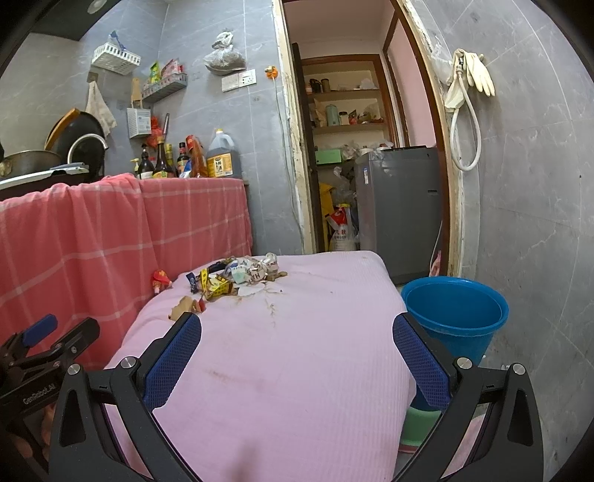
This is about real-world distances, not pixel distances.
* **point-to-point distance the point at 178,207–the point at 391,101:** 85.4 inches
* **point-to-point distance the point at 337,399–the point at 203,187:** 24.0 inches
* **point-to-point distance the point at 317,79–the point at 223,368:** 100.8 inches
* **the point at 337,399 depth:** 6.5 inches
